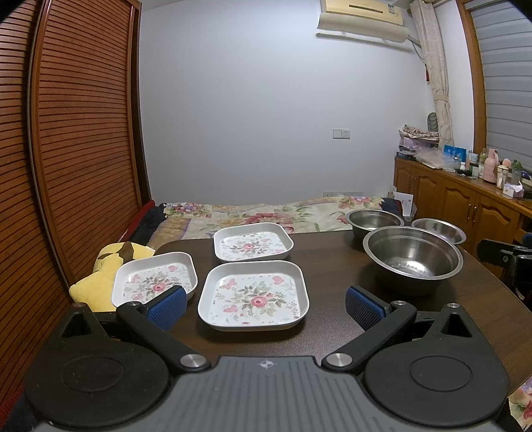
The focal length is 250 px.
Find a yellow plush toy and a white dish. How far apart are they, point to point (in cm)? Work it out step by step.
Yellow plush toy: at (93, 290), depth: about 45.1 cm
White dish: at (265, 240), depth: about 54.2 cm
Offset across the image: about 40.9 cm
Depth offset = 54.2 - 45.1 = 9.1 cm
Straight-line distance = sqrt(offset across the image^2 + depth offset^2) = sqrt(40.9^2 + 9.1^2) = 41.9 cm
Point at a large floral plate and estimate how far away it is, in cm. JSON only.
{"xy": [141, 279], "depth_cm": 41.3}
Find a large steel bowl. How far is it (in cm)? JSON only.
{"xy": [414, 260], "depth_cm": 40.7}
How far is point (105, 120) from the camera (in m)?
0.895
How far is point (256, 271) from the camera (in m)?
0.423
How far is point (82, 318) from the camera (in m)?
0.075
